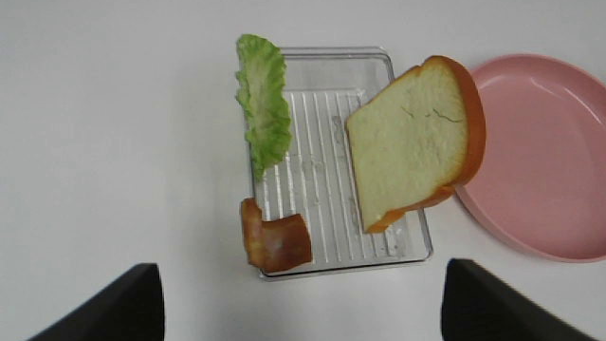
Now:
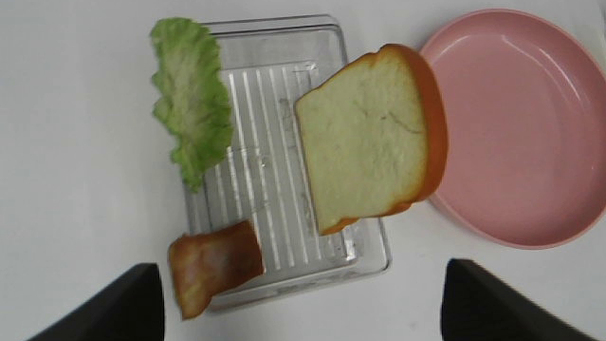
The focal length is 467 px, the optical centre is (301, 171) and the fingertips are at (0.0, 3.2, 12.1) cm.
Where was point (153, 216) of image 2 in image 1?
[218, 201]
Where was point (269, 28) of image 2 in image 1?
[328, 53]
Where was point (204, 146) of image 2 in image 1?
[266, 147]
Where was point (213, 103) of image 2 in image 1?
[277, 113]
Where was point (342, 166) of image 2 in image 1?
[389, 165]
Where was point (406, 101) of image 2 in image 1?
[448, 97]
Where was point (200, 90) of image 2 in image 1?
[267, 101]
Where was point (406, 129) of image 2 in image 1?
[448, 120]
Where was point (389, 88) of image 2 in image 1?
[433, 90]
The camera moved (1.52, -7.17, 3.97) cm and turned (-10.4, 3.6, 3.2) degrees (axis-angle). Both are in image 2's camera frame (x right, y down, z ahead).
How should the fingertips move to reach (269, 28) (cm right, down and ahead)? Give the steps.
In image 1: (328, 53)
Lens distortion: small
Corrected for the turn = (328, 53) rotated by (10.4, -3.6, -3.2) degrees = (290, -43)
Disparity in y = -43 - 28 = -71 px
Pixels from centre = -43 - 171 = -214 px
Depth = (focal length · move down - pixels from centre · move ahead) / disparity = (467 · (-7.17) - (-214) · 3.97) / (-71) = (-3348.39 - (-849.58)) / (-71) = -2498.81 / (-71) = 35.2 cm
Right of the camera = (x - centre x) · depth / focal length = (269 - 301) · 35.2 / 467 = -2.4 cm
Down from the camera = (y - centre y) · depth / focal length = (28 - 171) · 35.2 / 467 = -10.8 cm
From the fingertips = (right, down, depth) - fingertips = (-2.4, -10.8, 35.2) - (0.0, 3.2, 12.1) = (-2.4, -14.0, 23.1) cm
Would the fingertips close on that exact spot? no
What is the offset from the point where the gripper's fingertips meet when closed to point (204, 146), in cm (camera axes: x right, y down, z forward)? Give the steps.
In image 1: (266, 147)
Lens distortion: small
Corrected for the turn = (266, 147) rotated by (10.4, -3.6, -3.2) degrees = (231, 63)
Disparity in y = 63 - 146 = -83 px
Pixels from centre = 63 - 171 = -108 px
Depth = (focal length · move down - pixels from centre · move ahead) / disparity = (467 · (-7.17) - (-108) · 3.97) / (-83) = (-3348.39 - (-428.76)) / (-83) = -2919.63 / (-83) = 35.2 cm
Right of the camera = (x - centre x) · depth / focal length = (204 - 301) · 35.2 / 467 = -7.3 cm
Down from the camera = (y - centre y) · depth / focal length = (146 - 171) · 35.2 / 467 = -1.9 cm
From the fingertips = (right, down, depth) - fingertips = (-7.3, -1.9, 35.2) - (0.0, 3.2, 12.1) = (-7.3, -5.1, 23.1) cm
Would the fingertips close on that exact spot? no
